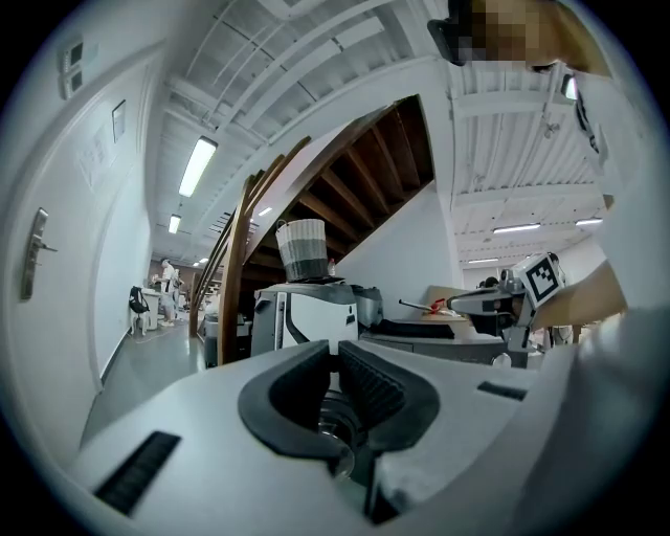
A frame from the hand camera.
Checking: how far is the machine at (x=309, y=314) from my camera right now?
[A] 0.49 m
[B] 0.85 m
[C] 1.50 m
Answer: [B]
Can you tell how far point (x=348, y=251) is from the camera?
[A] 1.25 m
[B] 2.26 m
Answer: [B]
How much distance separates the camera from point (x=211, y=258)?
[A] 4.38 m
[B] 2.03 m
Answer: [B]
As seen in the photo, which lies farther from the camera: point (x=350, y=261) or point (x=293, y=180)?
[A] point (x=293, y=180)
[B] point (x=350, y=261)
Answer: [B]
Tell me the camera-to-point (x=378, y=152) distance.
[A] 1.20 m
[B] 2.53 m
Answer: [A]
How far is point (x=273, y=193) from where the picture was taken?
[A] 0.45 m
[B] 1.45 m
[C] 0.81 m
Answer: [B]
